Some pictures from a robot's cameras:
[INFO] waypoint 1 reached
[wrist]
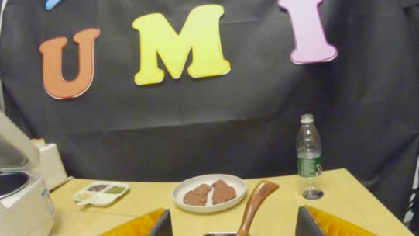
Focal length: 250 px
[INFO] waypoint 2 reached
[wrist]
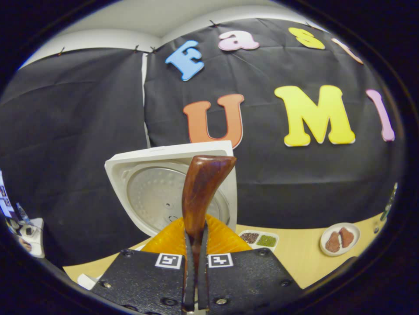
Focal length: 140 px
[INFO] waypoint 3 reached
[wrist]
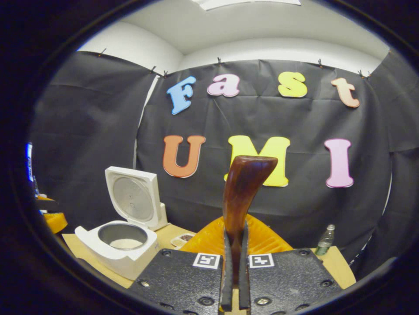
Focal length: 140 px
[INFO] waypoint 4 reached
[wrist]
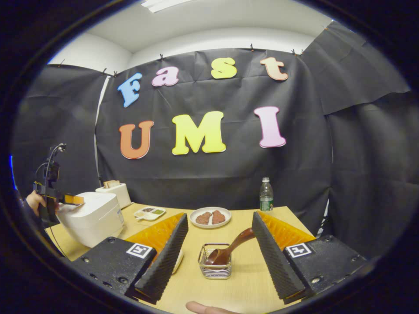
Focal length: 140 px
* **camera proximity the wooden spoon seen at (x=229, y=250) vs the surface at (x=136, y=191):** the wooden spoon seen at (x=229, y=250)
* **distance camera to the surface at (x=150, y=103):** 94.0 centimetres
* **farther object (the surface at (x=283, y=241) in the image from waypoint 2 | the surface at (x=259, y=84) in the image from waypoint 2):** the surface at (x=259, y=84) in the image from waypoint 2
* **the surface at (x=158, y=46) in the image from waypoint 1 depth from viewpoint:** 88.1 centimetres
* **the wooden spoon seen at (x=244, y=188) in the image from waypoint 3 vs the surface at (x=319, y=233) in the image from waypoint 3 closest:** the wooden spoon seen at (x=244, y=188) in the image from waypoint 3
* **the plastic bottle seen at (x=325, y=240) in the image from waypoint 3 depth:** 29.5 centimetres
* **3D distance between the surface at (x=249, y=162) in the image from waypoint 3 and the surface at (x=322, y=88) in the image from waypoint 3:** 105.8 centimetres
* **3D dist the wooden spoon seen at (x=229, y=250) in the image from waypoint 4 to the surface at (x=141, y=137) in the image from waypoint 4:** 95.7 centimetres
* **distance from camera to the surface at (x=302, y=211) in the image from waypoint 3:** 56.3 centimetres
